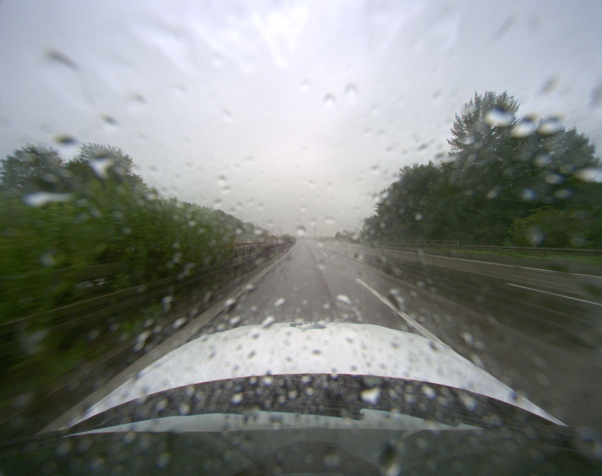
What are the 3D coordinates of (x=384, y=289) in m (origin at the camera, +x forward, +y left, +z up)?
(6.57, -2.30, -1.51)

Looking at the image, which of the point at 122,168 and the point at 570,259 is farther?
the point at 570,259

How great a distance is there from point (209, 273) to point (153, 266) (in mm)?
1911

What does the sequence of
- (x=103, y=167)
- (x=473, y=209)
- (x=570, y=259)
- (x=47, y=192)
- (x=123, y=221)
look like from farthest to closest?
(x=47, y=192), (x=473, y=209), (x=570, y=259), (x=123, y=221), (x=103, y=167)

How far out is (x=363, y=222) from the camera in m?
60.1

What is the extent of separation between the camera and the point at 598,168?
933 inches

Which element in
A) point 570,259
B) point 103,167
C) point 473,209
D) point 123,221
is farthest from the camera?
point 473,209

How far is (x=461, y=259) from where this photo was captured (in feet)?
47.0

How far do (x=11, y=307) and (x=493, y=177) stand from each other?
1329 inches

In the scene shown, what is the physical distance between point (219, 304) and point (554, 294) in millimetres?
8403

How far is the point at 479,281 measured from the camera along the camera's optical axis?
292 inches

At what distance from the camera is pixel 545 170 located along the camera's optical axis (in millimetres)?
22189

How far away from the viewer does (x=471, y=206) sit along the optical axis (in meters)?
25.5

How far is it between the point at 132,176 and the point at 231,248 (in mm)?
4151

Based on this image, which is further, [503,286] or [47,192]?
[47,192]

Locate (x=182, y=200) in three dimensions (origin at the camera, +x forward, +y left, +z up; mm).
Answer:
(5016, 2733, 795)

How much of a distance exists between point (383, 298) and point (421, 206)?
38.4 meters

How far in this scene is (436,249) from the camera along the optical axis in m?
24.4

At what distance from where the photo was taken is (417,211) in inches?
1638

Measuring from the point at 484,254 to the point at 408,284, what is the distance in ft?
48.9

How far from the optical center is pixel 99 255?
11.9 ft

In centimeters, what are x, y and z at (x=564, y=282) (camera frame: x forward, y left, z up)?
(717, -827, -145)

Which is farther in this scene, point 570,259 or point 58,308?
point 570,259
